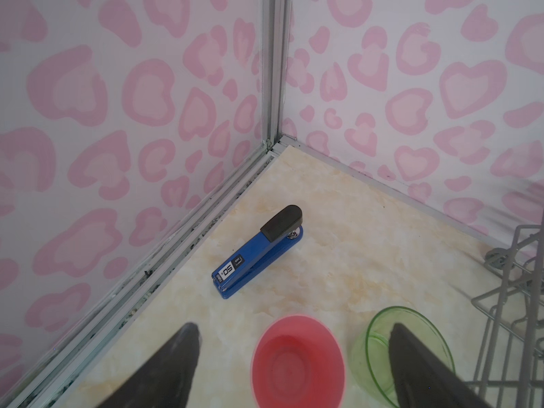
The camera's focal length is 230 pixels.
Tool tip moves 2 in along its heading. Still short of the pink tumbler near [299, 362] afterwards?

Yes.

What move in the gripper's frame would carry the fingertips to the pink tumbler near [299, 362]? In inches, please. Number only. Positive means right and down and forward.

(0.5, 7.6, 4.1)

